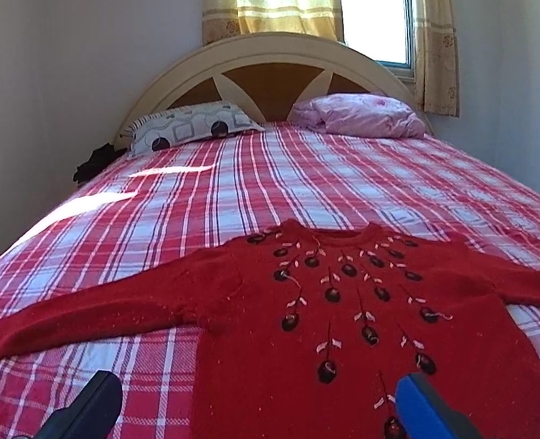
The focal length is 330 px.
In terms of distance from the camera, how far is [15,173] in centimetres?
145.0

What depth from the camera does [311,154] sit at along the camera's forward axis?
1123mm

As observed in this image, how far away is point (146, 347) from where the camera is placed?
0.326 m

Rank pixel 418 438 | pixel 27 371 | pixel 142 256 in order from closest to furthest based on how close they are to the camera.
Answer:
pixel 418 438
pixel 27 371
pixel 142 256

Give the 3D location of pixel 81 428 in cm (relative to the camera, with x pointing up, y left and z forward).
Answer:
(-5.5, 5.2, 6.6)

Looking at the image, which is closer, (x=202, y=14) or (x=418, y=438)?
(x=418, y=438)

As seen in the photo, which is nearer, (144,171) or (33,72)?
(144,171)

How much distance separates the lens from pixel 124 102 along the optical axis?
181.0 centimetres

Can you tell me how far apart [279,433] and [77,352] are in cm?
24.9

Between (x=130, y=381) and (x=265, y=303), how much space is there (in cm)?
17.9

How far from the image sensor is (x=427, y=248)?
0.497 metres

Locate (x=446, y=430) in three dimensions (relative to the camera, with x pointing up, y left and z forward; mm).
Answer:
(-53, -48, 66)

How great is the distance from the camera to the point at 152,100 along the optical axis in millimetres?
1791

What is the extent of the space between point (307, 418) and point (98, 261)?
0.438 meters

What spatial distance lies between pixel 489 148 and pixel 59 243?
100.27 inches

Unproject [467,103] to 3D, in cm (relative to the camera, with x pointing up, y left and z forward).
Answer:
(84.7, -132.5, 188.7)

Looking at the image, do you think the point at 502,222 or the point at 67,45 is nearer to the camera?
the point at 502,222

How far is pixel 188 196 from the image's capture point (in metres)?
0.773

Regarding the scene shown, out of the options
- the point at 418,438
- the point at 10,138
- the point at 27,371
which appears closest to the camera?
the point at 418,438

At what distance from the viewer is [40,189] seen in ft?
5.547

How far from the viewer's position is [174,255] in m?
0.518

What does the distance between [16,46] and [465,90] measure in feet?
9.208

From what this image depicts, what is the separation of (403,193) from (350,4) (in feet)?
5.402
